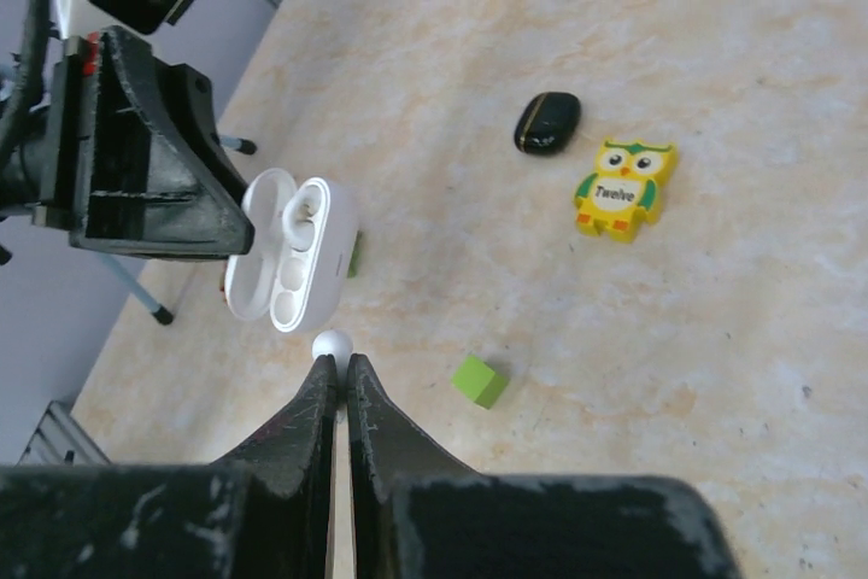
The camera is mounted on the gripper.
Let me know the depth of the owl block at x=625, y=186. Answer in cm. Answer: 34.9
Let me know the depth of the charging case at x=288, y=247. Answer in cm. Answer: 22.5
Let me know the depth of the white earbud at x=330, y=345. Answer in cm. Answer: 15.0
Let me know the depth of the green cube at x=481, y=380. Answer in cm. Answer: 35.0
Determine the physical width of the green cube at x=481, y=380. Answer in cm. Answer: 3.3
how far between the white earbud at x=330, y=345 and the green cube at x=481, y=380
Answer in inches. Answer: 8.8
